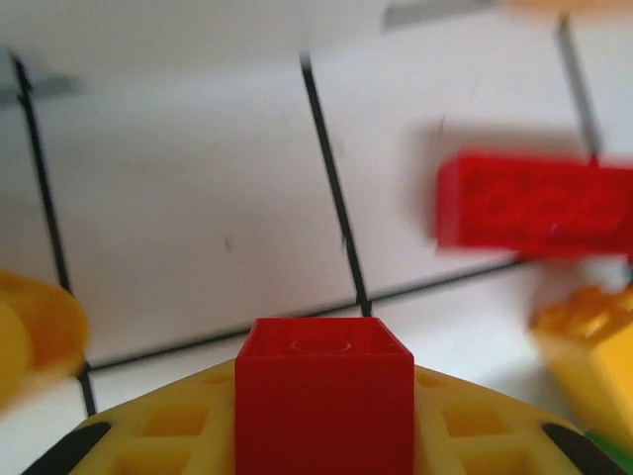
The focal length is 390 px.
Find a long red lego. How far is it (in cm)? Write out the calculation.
Location: (535, 205)
Edge pixels: (533, 256), (537, 155)
Size in pixels = sqrt((537 - 533)^2 + (256 - 155)^2) = 101 px
Physical size: about 3.1 cm
Depth = focal length * physical size / size in pixels = 390 * 3.1 / 101 = 12.0 cm
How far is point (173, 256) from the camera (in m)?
0.136
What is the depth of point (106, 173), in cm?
13.7
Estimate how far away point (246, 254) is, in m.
0.137
